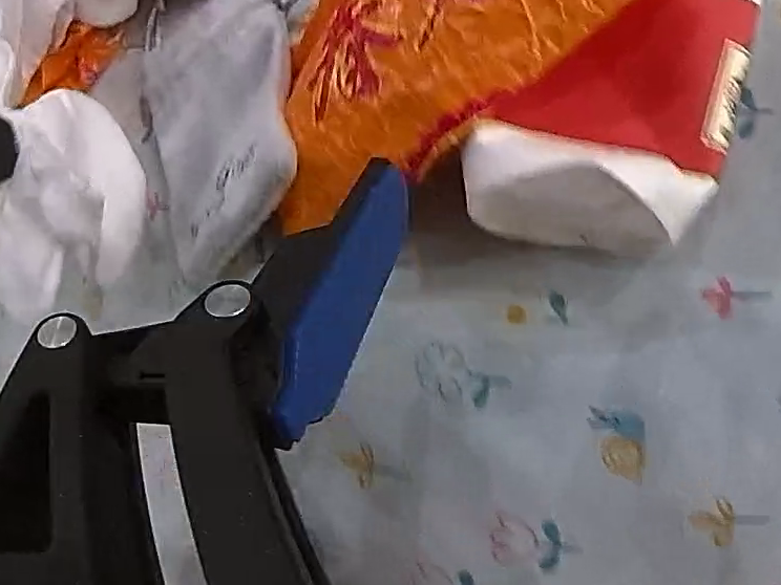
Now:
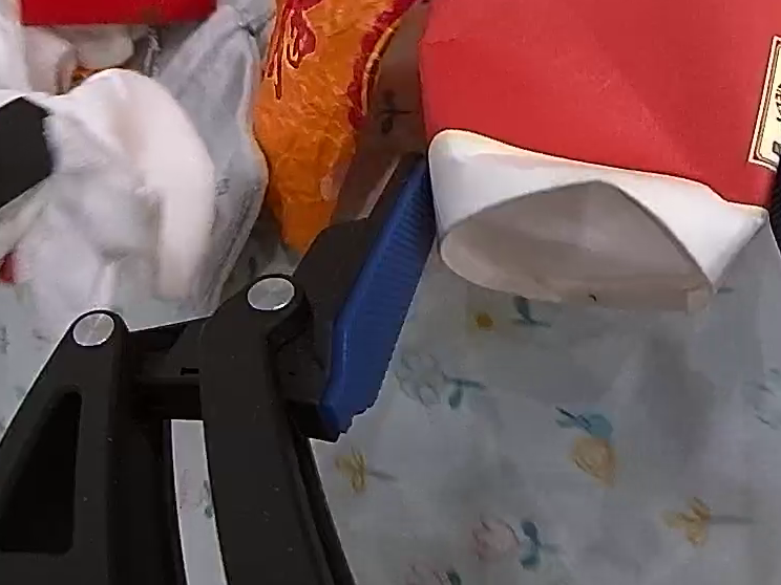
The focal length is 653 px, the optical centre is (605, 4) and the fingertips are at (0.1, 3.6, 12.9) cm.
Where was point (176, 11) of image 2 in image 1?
out of view
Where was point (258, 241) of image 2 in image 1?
[266, 229]
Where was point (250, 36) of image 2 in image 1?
[278, 10]
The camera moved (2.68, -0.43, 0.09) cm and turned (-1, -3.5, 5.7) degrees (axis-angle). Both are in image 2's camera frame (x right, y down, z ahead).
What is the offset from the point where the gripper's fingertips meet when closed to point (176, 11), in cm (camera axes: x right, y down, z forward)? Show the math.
Same point in image 1: out of view, so can't triangulate
Depth by eye ≈ 22.1 cm
Right of the camera ≈ -17.2 cm
Down from the camera ≈ 0.3 cm
From the fingertips = (right, down, depth) - fingertips = (-17.2, 0.3, 22.1) - (0.1, 3.6, 12.9) = (-17.3, -3.3, 9.2) cm
If I closed now, would that point be between the fingertips? no
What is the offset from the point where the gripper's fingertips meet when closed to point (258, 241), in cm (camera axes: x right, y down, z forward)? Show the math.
Same point in image 1: (266, 229)
Lens distortion: too large to triangulate
Depth by eye ≈ 18.3 cm
Right of the camera ≈ -11.5 cm
Down from the camera ≈ 7.9 cm
From the fingertips = (right, down, depth) - fingertips = (-11.5, 7.9, 18.3) - (0.1, 3.6, 12.9) = (-11.6, 4.3, 5.4) cm
If I closed now, would that point be between the fingertips? no
